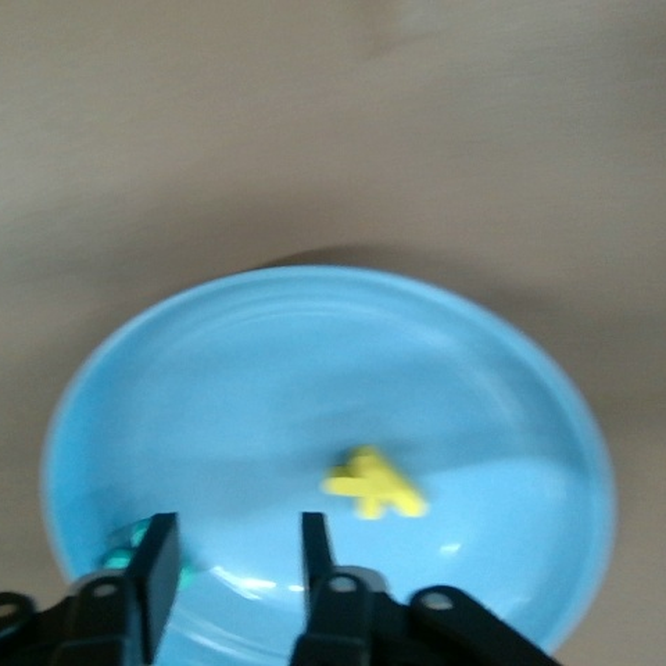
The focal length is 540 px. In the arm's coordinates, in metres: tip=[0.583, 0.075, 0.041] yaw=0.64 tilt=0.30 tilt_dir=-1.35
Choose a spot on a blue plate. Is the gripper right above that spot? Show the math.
Blue plate: at (243, 361)
Going straight down, the gripper lands at: (260, 461)
Offset right in the image ≈ -0.005 m
Offset up in the image ≈ 0.042 m
Image right, in the arm's axes = (cos(yaw), sin(yaw)) = (cos(0.64), sin(0.64)) = (0.802, 0.597)
Image up, in the arm's axes = (-sin(yaw), cos(yaw)) = (-0.597, 0.802)
Move = offset right × image right + offset up × image up = -0.005 × (0.802, 0.597) + 0.042 × (-0.597, 0.802) = (-0.029, 0.031) m
Goal = tip + move = (0.583, 0.075) + (-0.029, 0.031) = (0.554, 0.106) m
Distance to move = √((-0.029)² + 0.031²) = 0.042 m
Lined up (within 0.02 m)? 0.042 ≥ 0.02, so no
